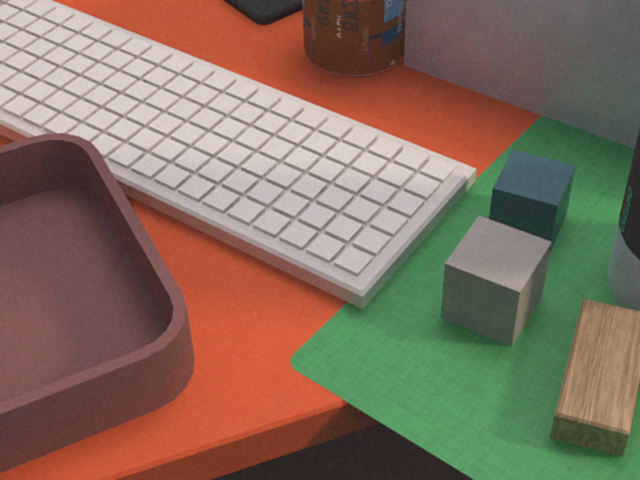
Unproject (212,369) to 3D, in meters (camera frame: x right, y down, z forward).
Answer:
(-0.057, 0.069, 0.575)

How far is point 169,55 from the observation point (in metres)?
0.760

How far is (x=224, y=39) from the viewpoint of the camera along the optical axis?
0.803 meters

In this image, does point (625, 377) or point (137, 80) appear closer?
point (625, 377)

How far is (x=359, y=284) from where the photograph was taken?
598 millimetres

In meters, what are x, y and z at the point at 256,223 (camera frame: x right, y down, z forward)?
(-0.037, -0.010, 0.632)

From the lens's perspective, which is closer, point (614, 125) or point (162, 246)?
point (162, 246)

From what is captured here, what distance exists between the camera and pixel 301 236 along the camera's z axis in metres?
0.623

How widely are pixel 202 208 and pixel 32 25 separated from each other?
9.60 inches

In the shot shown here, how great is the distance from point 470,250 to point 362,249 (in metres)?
0.070

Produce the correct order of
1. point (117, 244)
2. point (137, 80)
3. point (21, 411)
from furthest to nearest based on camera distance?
point (137, 80) → point (117, 244) → point (21, 411)

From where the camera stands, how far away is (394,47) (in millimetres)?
756

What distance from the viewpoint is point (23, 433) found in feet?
1.708

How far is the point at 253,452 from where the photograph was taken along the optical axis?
21.91 inches

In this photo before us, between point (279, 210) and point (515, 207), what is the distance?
0.138 meters

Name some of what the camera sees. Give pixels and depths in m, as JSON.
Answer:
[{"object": "block", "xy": [600, 379], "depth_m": 0.538}, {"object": "keyboard", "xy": [226, 149], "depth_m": 0.682}]

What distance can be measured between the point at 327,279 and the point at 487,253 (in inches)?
3.60

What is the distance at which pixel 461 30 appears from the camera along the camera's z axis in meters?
0.725
